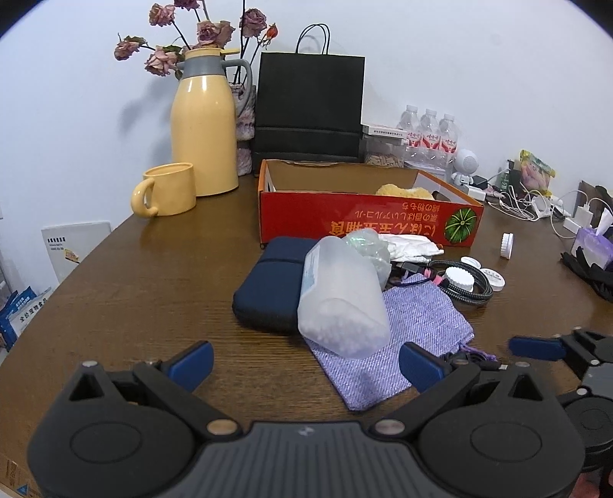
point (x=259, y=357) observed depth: 21.1 centimeters.
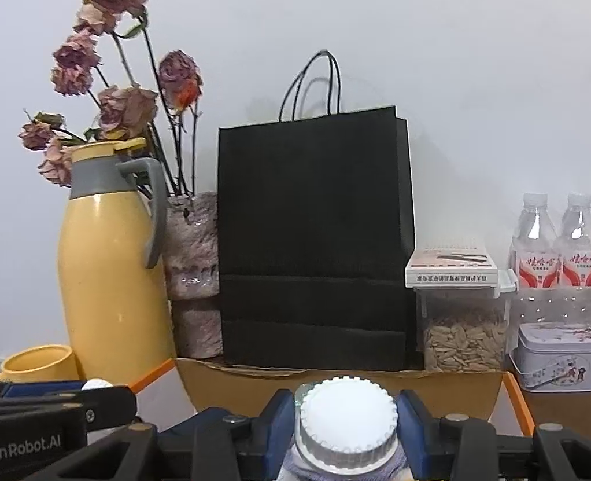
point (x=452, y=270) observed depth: 41.9 centimeters.
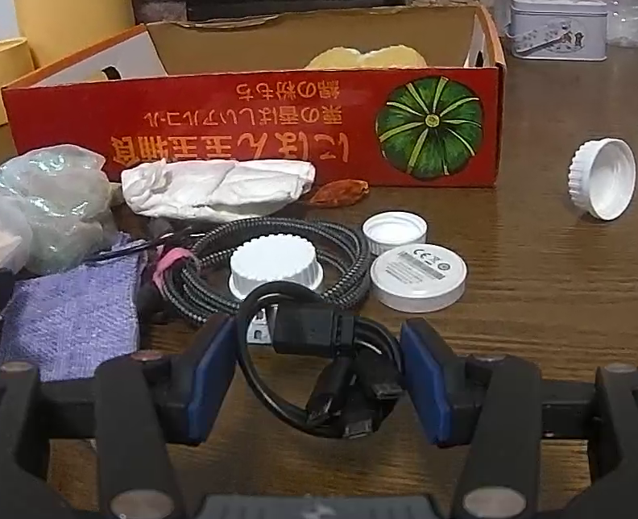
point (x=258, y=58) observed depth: 54.4 centimeters.
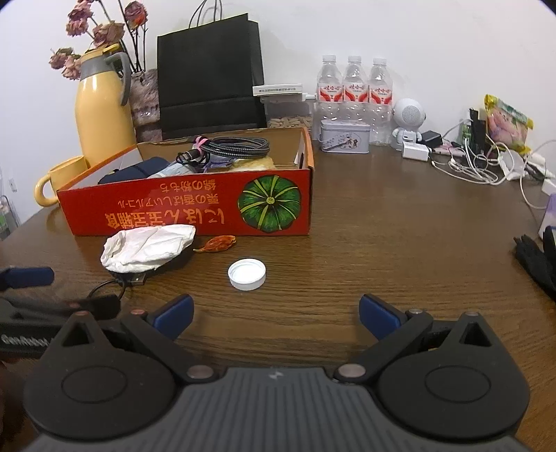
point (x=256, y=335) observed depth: 16.3 centimeters.
